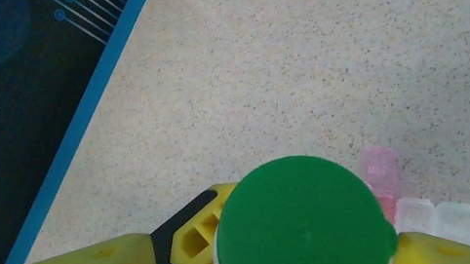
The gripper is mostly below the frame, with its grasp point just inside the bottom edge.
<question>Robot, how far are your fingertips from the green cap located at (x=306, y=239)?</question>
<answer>1.7 cm from the fingertips.</answer>
